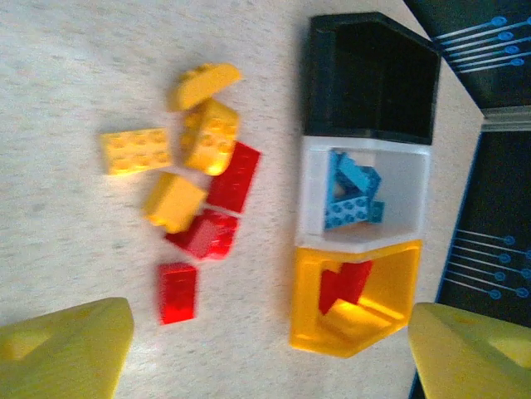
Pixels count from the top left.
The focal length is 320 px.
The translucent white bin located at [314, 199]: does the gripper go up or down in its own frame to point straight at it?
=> Down
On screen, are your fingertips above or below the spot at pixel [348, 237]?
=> Below
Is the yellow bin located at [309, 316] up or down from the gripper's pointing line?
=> Down
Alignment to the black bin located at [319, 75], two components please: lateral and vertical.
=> Right: 4.9 cm / up: 3.6 cm
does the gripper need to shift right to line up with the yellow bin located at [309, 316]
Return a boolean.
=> True
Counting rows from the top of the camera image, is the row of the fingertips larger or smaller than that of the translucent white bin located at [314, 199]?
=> Larger
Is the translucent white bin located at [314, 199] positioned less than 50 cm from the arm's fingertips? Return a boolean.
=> True
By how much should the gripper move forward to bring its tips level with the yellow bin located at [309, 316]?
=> 20.0 cm
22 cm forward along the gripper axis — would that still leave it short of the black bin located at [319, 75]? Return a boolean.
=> True
